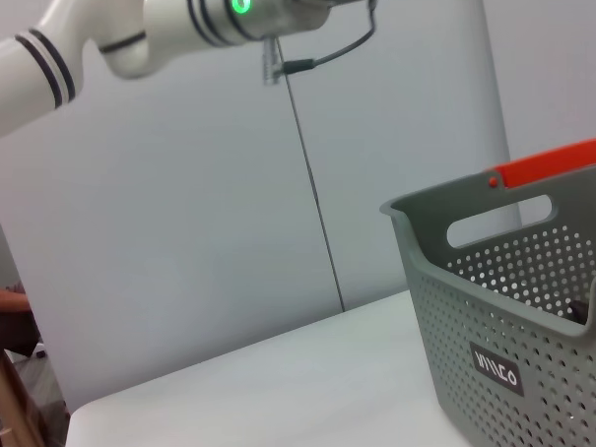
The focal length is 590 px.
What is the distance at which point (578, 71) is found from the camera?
687mm

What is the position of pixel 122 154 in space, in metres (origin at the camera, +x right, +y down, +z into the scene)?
(-0.221, -0.088, 0.757)

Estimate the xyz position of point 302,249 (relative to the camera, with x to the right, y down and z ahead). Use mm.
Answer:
(7, 37, 843)

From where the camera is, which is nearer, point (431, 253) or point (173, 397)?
point (431, 253)

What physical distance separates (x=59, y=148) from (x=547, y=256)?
22.41 inches

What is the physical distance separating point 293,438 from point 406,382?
0.129 metres

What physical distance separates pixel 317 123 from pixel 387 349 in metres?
0.318

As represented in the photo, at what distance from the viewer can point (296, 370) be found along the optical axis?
69.0 cm

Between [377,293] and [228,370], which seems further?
[377,293]

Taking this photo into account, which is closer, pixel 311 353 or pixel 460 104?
pixel 311 353

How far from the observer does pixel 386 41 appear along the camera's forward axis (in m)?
0.818

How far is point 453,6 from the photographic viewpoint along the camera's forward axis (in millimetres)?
830

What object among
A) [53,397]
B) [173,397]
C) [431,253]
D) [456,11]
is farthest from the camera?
[53,397]

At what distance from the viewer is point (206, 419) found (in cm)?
63.0

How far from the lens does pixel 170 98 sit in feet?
2.493

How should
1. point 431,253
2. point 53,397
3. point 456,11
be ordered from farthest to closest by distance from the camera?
1. point 53,397
2. point 456,11
3. point 431,253

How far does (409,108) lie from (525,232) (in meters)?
0.326

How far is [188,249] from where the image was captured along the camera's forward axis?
79.9 cm

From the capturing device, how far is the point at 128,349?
79.4 cm

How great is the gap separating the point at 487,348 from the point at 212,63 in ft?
1.726

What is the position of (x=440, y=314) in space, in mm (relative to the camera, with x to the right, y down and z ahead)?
(107, 68, 448)

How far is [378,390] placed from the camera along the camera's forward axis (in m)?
0.601

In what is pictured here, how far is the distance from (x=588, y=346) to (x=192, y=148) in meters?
0.583
